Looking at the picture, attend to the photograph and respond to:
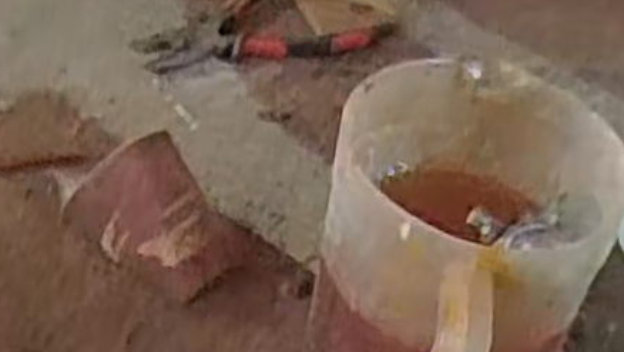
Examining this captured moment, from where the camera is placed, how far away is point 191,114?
33.46 inches

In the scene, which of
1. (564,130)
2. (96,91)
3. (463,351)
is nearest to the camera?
(463,351)

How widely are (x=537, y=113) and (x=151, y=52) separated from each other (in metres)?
0.410

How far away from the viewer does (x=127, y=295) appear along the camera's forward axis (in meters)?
0.692

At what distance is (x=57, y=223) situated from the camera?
2.343ft

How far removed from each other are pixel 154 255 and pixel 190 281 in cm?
2.7

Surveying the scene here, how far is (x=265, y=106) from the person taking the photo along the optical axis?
0.879 m

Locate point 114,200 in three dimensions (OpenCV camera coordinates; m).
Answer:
(-0.126, 0.015, 0.713)

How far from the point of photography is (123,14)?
949 millimetres

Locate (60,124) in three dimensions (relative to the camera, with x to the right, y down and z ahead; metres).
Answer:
(-0.183, -0.037, 0.812)

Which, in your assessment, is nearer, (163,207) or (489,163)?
(489,163)

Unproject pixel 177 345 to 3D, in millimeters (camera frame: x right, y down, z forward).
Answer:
(-80, 101, 670)

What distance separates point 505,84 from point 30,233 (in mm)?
322

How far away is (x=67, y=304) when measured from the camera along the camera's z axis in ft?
2.247

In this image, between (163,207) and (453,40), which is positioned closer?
(163,207)

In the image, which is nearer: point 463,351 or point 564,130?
point 463,351

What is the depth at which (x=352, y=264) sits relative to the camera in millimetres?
525

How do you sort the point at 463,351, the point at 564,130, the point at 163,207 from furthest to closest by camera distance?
1. the point at 163,207
2. the point at 564,130
3. the point at 463,351

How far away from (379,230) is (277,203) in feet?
0.983

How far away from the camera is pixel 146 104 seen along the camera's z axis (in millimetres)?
851

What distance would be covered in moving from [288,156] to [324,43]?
13.4cm

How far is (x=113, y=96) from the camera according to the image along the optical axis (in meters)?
0.850

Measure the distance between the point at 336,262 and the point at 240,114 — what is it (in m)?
0.345
